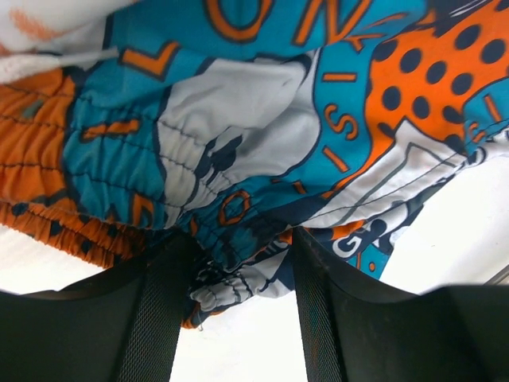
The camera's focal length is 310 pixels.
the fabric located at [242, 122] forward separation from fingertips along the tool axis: 16 mm
